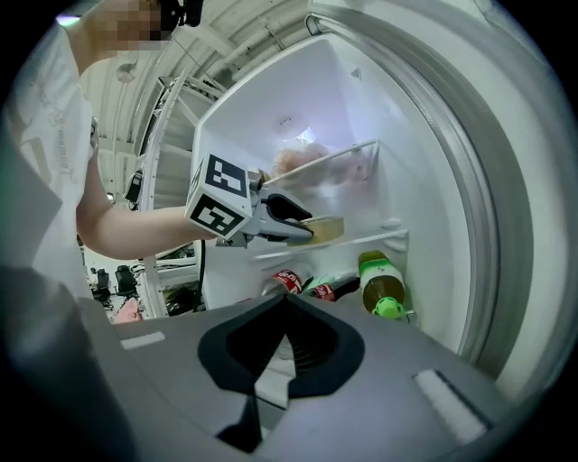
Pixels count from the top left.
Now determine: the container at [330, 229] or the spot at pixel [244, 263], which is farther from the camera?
I'd go with the spot at pixel [244, 263].

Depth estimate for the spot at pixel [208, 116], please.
Looks like 0.301 meters.

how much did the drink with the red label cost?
can't tell, there's no way to know its price from the photo.

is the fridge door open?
yes, it's open and you can see the shelves inside.

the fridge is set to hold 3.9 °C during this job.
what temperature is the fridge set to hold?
3.9 °C

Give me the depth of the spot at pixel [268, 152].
The spot at pixel [268, 152] sits about 0.510 meters away.

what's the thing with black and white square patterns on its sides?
a white cube with printed markers

